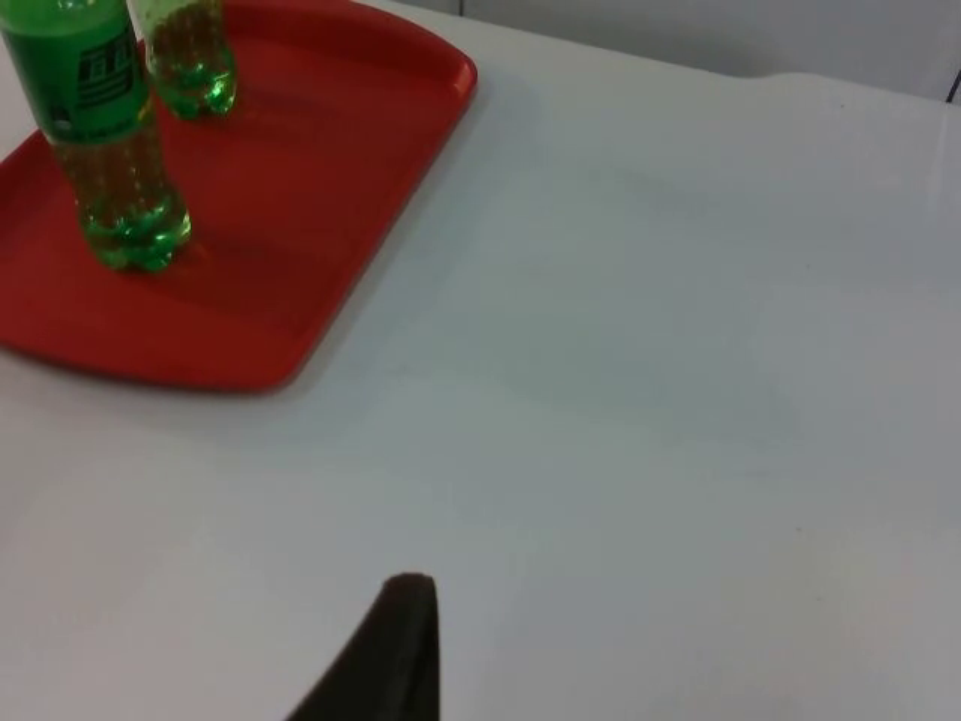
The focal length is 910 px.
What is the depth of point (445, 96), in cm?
68.3
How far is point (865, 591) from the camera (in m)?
0.433
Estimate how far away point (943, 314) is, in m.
0.553
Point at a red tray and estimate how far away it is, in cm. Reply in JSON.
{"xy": [295, 184], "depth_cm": 61.3}
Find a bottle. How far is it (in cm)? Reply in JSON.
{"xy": [71, 48], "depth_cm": 43.6}
